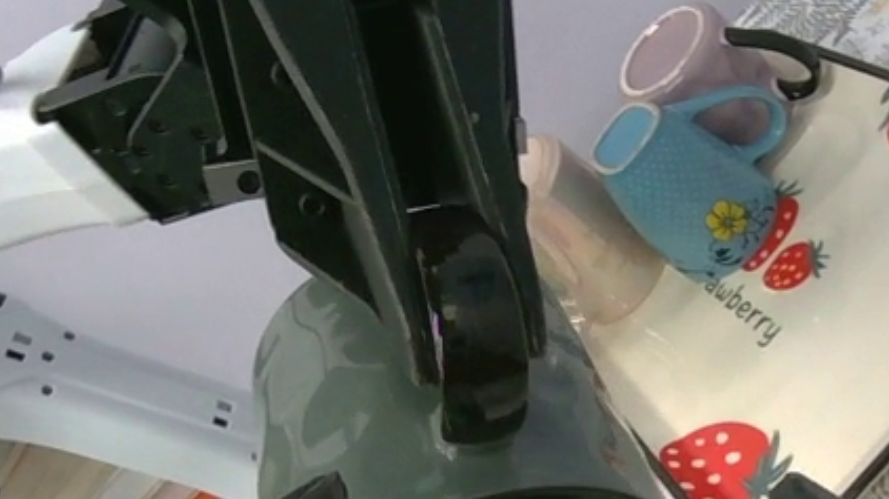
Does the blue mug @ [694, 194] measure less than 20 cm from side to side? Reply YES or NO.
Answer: YES
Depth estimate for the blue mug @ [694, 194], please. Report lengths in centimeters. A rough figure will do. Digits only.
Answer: 54
